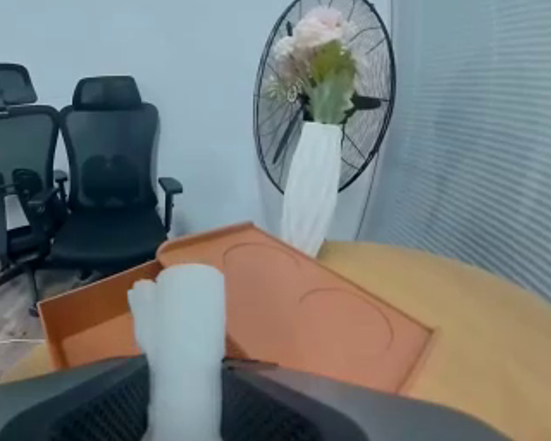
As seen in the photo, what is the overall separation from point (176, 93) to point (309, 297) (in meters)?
1.365

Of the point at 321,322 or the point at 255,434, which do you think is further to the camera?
the point at 321,322

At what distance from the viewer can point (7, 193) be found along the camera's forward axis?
2.401 ft

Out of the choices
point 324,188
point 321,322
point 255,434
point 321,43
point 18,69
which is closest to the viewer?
point 255,434

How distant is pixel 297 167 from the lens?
36.8 centimetres

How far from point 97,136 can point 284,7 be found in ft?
4.007

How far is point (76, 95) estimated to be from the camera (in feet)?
3.296

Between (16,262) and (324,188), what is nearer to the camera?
(324,188)

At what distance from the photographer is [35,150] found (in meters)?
0.798

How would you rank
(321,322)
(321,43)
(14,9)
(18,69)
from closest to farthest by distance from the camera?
(321,322), (321,43), (18,69), (14,9)

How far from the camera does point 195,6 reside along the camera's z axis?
1.102 metres

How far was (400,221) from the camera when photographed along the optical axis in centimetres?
120.3

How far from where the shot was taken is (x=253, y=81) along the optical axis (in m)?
1.317

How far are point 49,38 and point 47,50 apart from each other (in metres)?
0.073

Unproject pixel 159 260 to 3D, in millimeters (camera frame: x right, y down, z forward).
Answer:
(-120, 43, 251)

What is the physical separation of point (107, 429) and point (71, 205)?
151.5 cm

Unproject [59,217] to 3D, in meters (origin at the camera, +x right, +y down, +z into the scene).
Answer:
(-1.052, -0.021, 0.983)

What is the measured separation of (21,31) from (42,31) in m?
0.160

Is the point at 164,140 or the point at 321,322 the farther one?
the point at 164,140

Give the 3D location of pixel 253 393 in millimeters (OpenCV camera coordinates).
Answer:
(-4, 58, 79)

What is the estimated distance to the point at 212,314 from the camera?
0.349ft

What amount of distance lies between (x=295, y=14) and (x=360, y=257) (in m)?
0.985

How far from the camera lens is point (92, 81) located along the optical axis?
1.023 meters
